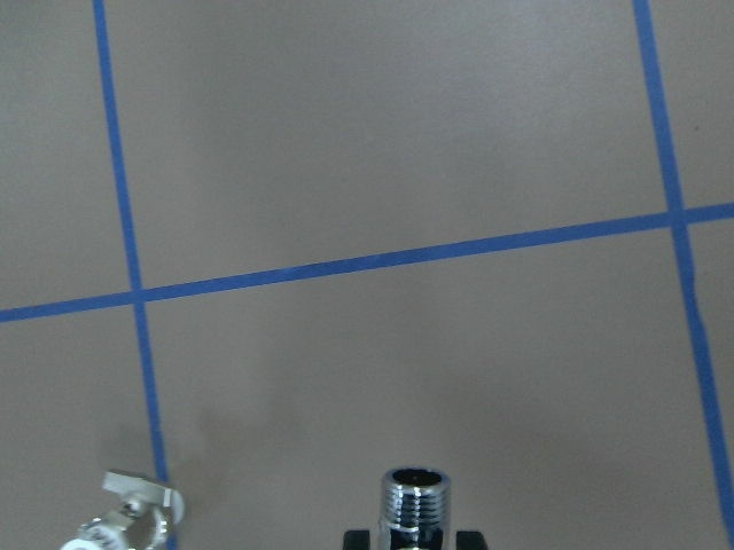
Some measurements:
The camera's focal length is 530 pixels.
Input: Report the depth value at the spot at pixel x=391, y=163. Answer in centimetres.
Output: 38.0
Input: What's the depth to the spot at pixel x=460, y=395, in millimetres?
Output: 369
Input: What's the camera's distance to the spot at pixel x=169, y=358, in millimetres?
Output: 410
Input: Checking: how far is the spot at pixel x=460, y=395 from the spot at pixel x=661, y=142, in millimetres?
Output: 216
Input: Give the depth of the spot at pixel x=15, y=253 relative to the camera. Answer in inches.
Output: 17.2
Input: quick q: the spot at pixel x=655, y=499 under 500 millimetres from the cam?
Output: Yep
